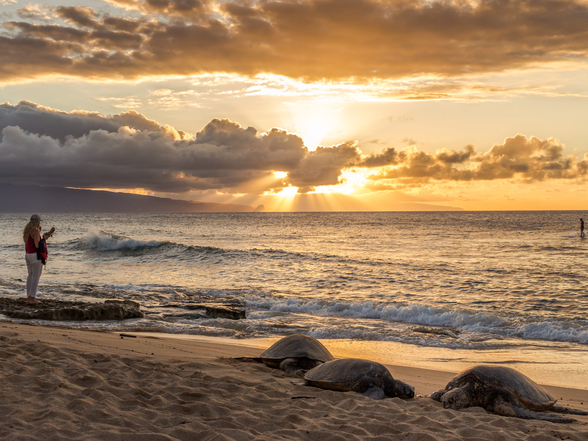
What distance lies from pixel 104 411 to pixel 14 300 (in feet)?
28.0

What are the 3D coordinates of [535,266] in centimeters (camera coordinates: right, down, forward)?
(1259, 239, 2110)

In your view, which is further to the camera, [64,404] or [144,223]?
[144,223]

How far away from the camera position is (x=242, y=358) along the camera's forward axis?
6.81 m

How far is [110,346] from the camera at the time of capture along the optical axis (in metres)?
7.05

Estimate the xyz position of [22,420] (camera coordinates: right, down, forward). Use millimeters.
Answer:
(-2497, 1836, 3672)

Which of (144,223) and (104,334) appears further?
(144,223)

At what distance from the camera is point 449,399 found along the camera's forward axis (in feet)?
16.5

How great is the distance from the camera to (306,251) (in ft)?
96.8

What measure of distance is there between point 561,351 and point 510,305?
4140 millimetres

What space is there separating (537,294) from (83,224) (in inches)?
2729

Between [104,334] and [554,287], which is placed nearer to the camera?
[104,334]

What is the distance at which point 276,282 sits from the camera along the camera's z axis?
1704 centimetres

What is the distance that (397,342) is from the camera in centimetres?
916

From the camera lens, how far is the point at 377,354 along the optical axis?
807 centimetres

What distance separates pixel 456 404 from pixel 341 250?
82.9ft

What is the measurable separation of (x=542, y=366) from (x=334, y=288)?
8586 mm

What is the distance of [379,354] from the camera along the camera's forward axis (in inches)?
319

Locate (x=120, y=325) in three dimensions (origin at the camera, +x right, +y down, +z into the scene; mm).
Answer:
(-4096, 2493, 9466)

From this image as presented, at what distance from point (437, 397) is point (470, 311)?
7.19m

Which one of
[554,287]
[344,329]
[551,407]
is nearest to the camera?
[551,407]

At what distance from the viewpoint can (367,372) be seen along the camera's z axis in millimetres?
5515

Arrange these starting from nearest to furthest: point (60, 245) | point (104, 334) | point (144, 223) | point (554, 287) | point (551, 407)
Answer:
point (551, 407)
point (104, 334)
point (554, 287)
point (60, 245)
point (144, 223)
